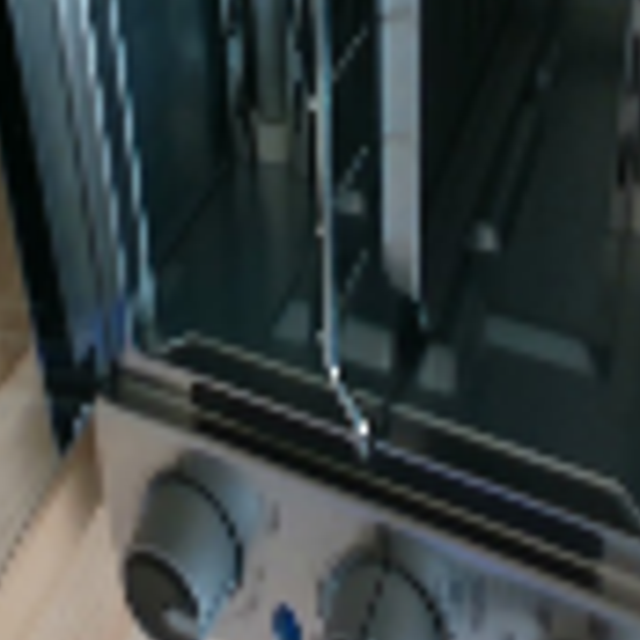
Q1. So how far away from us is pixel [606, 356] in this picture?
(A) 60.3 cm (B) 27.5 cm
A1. B

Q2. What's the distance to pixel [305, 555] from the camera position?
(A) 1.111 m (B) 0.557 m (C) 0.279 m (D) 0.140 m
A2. C

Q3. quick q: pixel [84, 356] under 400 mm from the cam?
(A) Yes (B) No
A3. A

